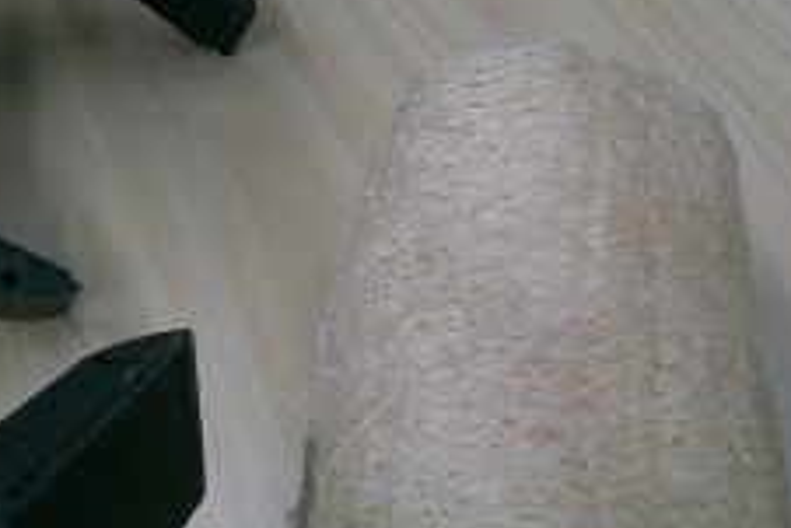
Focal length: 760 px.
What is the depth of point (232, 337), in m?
0.16
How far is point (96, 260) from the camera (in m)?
0.17
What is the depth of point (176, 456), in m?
0.08
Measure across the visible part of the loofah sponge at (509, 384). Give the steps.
Real size ≈ 5.3 cm
Edges: (320, 384), (761, 384)
Size in the image = 761 - 320 = 441 px
